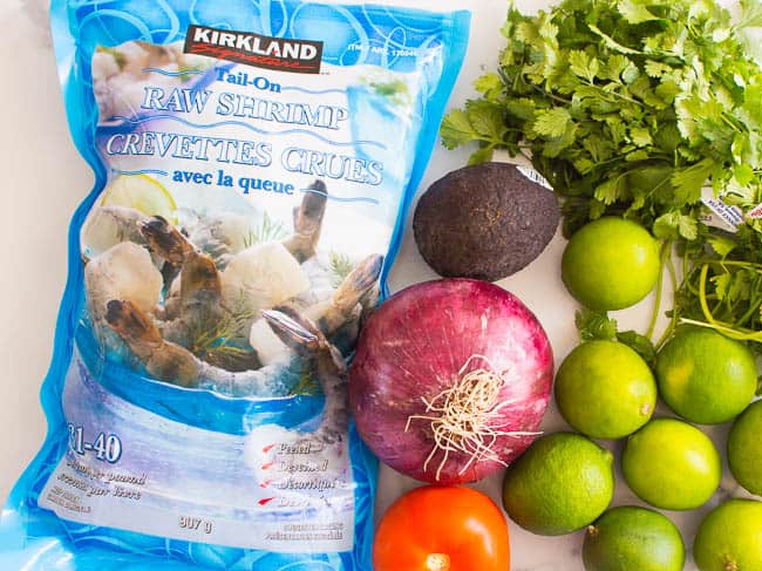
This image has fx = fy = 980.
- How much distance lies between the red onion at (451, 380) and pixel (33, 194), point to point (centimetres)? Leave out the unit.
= 30.7
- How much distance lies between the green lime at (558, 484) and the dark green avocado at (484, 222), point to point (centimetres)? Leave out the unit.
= 15.0
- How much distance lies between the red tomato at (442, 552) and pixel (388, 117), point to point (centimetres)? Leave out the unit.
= 24.5
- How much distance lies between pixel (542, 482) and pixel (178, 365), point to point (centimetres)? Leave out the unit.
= 21.1
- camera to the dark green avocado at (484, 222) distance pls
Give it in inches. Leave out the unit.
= 21.1
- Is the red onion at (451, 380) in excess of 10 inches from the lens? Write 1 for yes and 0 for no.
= 1
